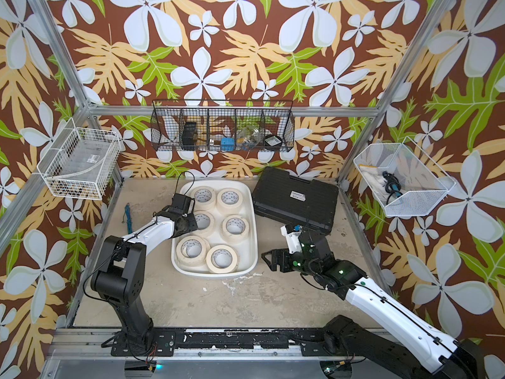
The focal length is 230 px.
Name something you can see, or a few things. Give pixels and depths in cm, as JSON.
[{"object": "blue item in basket", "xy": [228, 144], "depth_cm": 96.9}, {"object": "white wire basket", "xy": [78, 160], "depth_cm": 80.5}, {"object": "black box in basket", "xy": [189, 130], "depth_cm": 101.8}, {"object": "black wire basket", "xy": [185, 129], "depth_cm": 101.5}]
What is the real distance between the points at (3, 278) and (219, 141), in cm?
82.7
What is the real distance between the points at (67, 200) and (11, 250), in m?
0.267
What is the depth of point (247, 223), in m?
0.980
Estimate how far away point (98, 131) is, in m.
0.850
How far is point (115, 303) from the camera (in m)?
0.516
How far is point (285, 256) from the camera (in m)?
0.689
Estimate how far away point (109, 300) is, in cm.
51.9
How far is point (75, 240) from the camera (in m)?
0.898
